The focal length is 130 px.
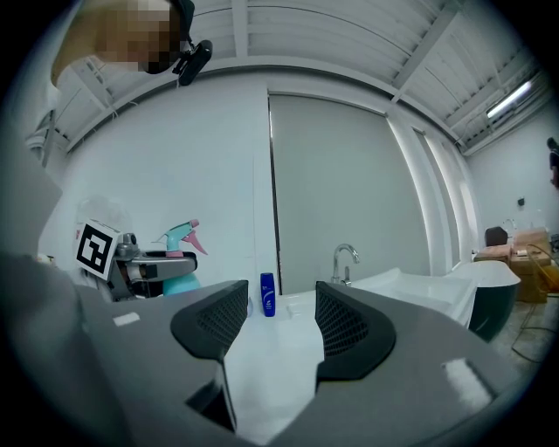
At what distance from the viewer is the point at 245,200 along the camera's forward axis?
0.631 metres

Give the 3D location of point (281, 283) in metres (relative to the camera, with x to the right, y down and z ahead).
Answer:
(0.010, 0.351, 0.695)

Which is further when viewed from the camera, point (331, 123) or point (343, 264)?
point (331, 123)

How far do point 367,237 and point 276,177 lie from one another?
0.753 metres

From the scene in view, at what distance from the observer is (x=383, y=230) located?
2.817 feet

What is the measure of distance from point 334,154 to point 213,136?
0.889 meters

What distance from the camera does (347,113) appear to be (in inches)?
43.80

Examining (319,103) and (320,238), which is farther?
(319,103)

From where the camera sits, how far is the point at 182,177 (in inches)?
24.57

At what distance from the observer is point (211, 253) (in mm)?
564

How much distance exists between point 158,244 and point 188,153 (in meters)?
0.552

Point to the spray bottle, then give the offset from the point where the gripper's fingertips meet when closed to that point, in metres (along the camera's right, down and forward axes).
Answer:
[176, 251], offset (-0.172, 0.000, 0.086)

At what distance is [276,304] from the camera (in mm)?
523

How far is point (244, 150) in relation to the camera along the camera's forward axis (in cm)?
69.2

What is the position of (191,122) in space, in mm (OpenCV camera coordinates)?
(-634, -705, 714)

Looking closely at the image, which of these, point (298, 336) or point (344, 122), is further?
point (344, 122)

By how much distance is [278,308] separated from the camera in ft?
1.646

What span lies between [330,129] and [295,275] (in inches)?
48.26
